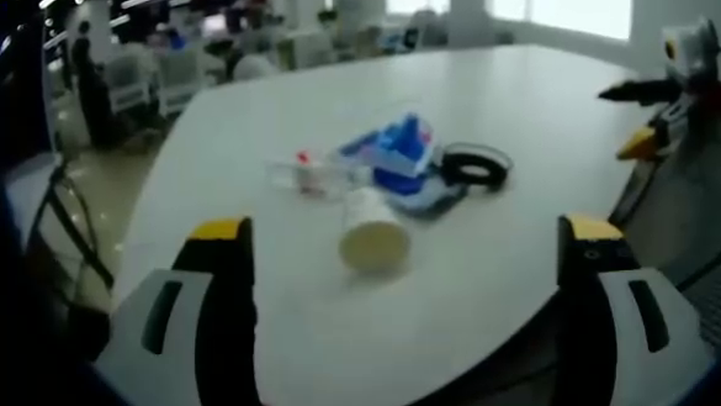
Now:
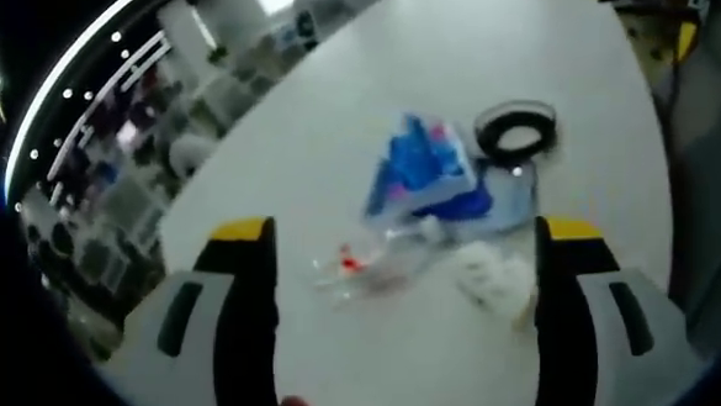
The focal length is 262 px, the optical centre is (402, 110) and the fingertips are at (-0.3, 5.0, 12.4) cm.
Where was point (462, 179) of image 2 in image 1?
[412, 165]
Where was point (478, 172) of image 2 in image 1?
[427, 171]
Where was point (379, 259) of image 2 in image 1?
[317, 168]
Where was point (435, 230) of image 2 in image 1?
[365, 180]
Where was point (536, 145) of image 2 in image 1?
[480, 178]
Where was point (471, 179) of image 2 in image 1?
[417, 169]
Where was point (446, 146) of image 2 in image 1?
[422, 146]
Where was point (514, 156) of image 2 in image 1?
[459, 176]
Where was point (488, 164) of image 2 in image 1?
[437, 171]
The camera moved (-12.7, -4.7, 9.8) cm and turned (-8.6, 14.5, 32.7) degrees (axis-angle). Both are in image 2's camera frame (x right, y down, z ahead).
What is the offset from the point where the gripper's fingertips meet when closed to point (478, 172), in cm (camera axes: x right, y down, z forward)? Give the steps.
In image 1: (427, 171)
Lens distortion: small
Corrected for the turn = (427, 171) rotated by (8.6, -14.5, -32.7) degrees = (381, 128)
Shift in x = 381 − 478 = -97 px
Pixels from centre = 381 − 402 = -21 px
Depth = (focal length × move right − pixels from centre × move ahead) / shift = (262 × (-12.7) − (-21) × 9.8) / (-97) = (-3327.4 − (-205.8)) / (-97) = -3121.6 / (-97) = 32.2 cm
Right of the camera ≈ 9.8 cm
Down from the camera ≈ 7.9 cm
From the fingertips = (right, down, depth) − fingertips = (9.8, 7.9, 32.2) − (-0.3, 5.0, 12.4) = (10.1, 2.9, 19.8) cm
Would the fingertips close on that exact spot? no
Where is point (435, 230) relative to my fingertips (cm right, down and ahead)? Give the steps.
In image 1: (365, 180)
Lens distortion: small
Corrected for the turn = (365, 180) rotated by (8.6, -14.5, -32.7) degrees = (334, 171)
Shift in x = 334 − 435 = -101 px
Pixels from centre = 334 − 402 = -68 px
Depth = (focal length × move right − pixels from centre × move ahead) / shift = (262 × (-12.7) − (-68) × 9.8) / (-101) = (-3327.4 − (-666.4)) / (-101) = -2661 / (-101) = 26.3 cm
Right of the camera ≈ 3.6 cm
Down from the camera ≈ 13.0 cm
From the fingertips = (right, down, depth) − fingertips = (3.6, 13.0, 26.3) − (-0.3, 5.0, 12.4) = (3.9, 8.0, 13.9) cm
Would the fingertips close on that exact spot? no
